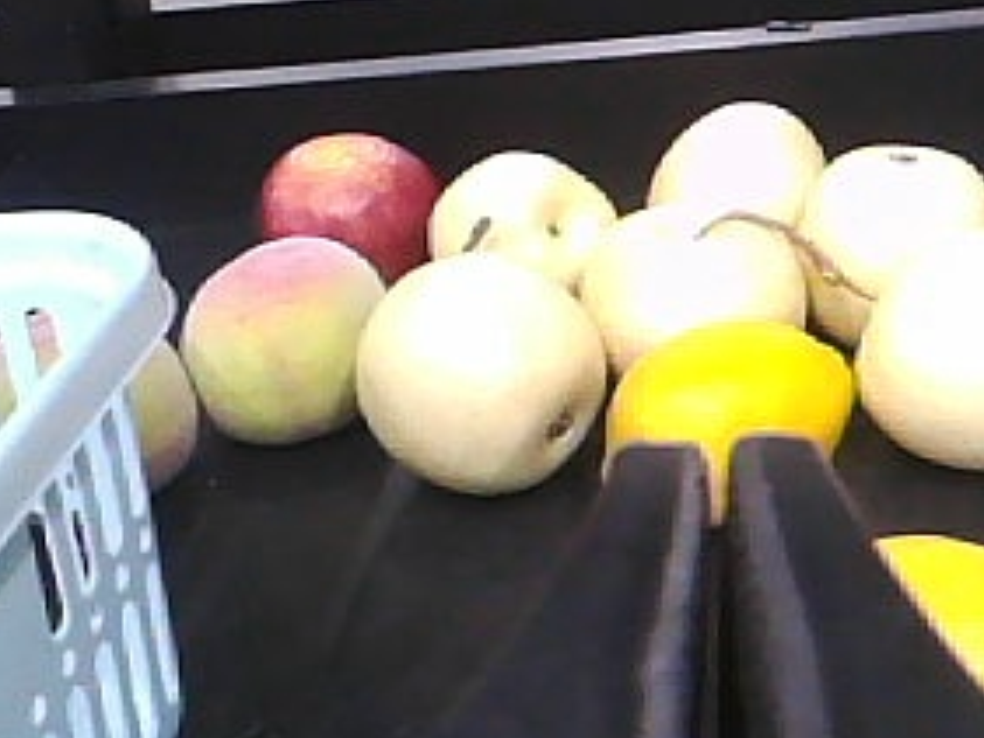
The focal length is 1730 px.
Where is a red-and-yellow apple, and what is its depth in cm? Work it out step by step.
Pixel: (271, 327)
Endpoints: (251, 440), (300, 236)
Size in the image = sqrt((300 - 251)^2 + (440 - 236)^2) = 210 px
Actual size: about 7.8 cm
Depth = focal length * actual size / size in the image = 1730 * 7.8 / 210 = 64.3 cm
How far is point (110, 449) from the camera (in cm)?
44.6
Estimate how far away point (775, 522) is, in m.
0.102
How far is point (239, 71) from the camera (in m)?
0.832
